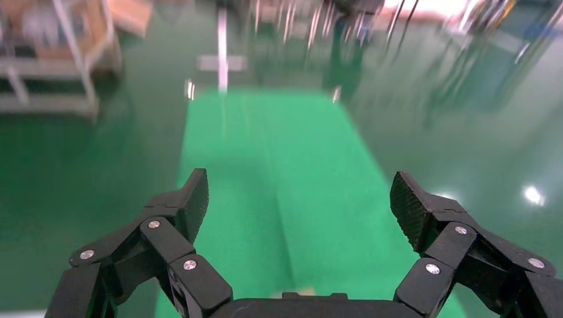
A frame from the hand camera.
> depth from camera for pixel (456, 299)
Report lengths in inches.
23in.
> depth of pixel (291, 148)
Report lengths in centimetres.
92cm.
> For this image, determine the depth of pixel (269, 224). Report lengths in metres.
0.70m.
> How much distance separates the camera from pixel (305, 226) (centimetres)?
70cm.
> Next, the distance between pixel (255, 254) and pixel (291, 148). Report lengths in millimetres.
387mm.
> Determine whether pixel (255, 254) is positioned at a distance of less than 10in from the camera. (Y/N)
N.
